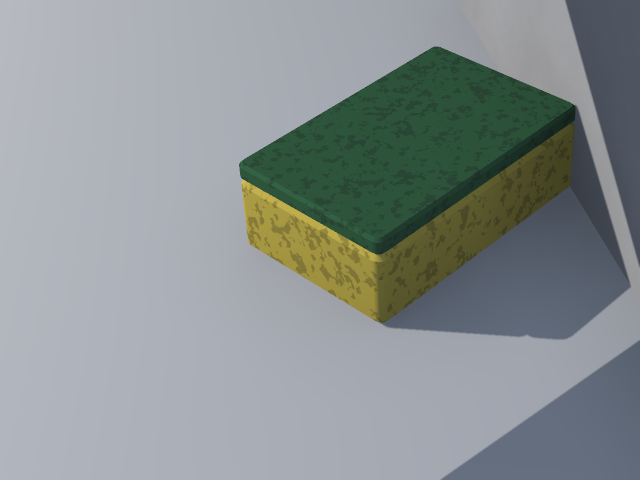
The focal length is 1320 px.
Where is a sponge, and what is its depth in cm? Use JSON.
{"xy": [407, 179], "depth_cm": 38.8}
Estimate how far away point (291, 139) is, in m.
0.41
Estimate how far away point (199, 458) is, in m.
0.35
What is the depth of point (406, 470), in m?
0.34
